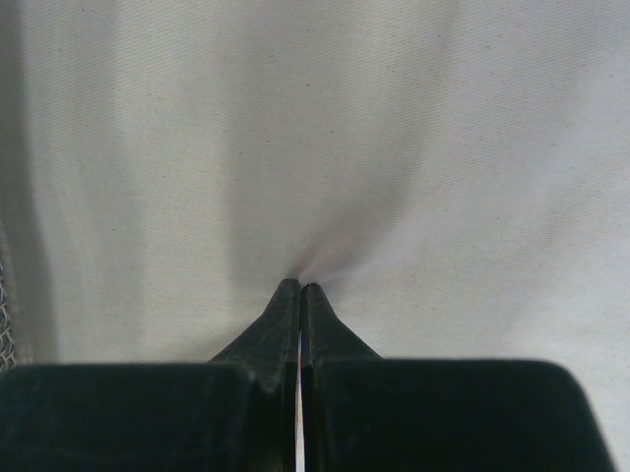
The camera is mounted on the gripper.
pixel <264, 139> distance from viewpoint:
126 millimetres
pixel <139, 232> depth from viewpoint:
137 millimetres
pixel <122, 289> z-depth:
146 millimetres
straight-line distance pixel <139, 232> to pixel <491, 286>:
122 millimetres
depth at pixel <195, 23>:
111 millimetres
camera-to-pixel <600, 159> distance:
132 millimetres
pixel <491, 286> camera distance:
151 millimetres
